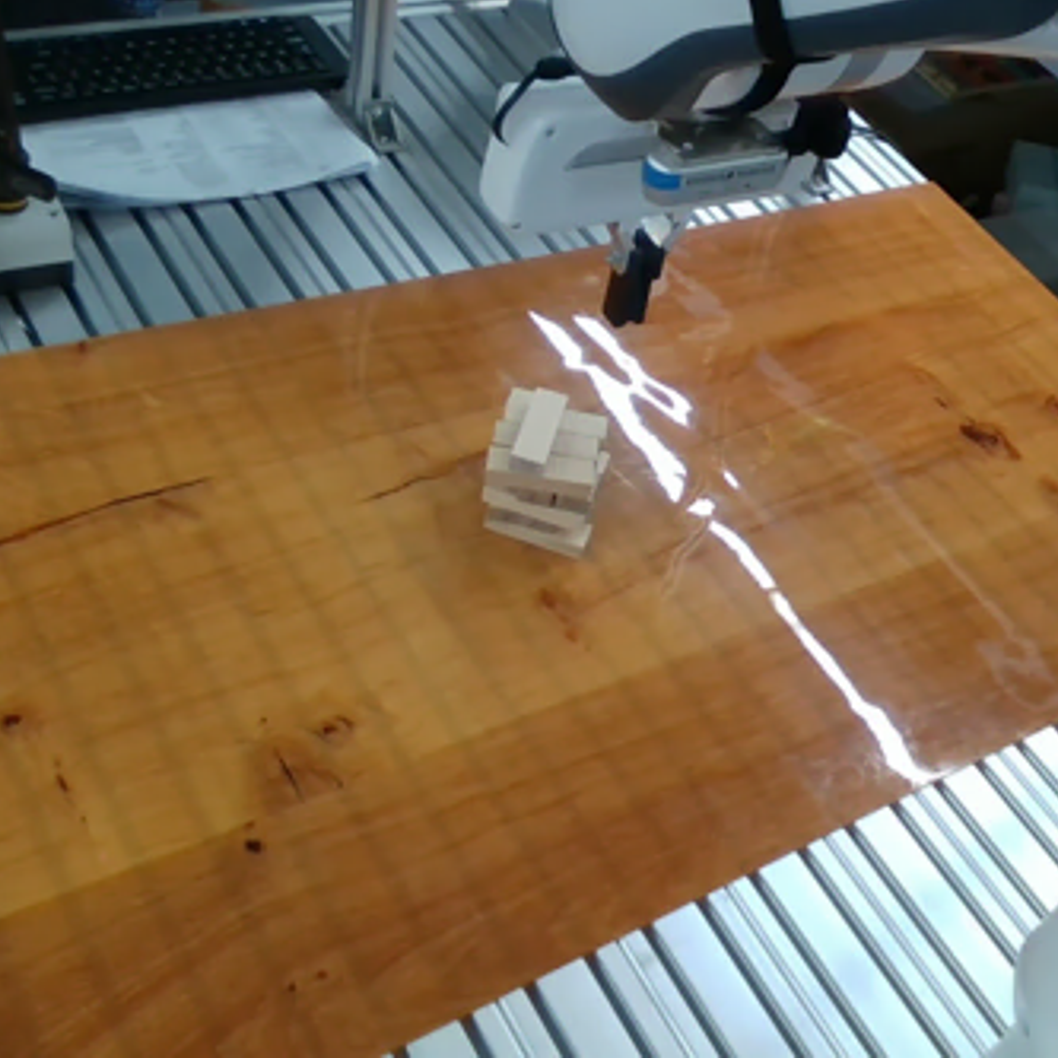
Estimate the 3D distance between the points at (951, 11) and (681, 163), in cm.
33.3
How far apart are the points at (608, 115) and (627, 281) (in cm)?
12.9
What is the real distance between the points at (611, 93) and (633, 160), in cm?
16.9
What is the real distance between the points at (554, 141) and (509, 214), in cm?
4.7
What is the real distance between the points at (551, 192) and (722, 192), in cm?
11.4
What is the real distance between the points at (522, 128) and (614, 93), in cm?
13.9
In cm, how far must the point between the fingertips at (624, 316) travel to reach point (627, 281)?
3.8
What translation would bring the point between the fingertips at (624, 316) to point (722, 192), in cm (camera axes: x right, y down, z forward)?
6.1, -6.4, -5.8
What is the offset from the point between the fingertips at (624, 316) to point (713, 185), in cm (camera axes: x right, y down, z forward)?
5.5, -6.6, -6.5
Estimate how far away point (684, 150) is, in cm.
78.5
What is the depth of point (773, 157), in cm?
82.3
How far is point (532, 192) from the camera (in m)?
0.743
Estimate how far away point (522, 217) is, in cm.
75.2
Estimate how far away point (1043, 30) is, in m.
0.466
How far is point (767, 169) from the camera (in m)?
0.828
